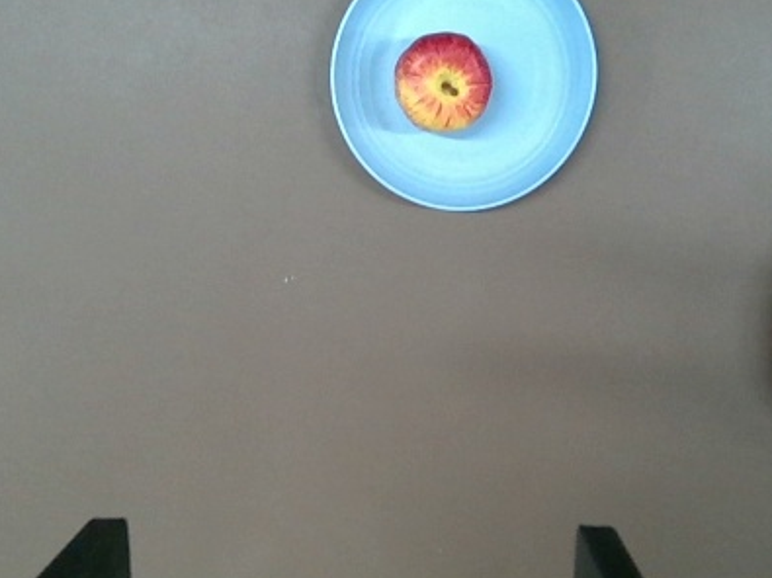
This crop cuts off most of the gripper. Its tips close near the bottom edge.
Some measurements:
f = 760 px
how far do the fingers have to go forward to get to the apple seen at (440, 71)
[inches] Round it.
~15 inches
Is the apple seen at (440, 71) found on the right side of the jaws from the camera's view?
yes
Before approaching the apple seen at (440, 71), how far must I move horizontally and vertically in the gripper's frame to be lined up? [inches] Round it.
right 1 inch / up 7 inches
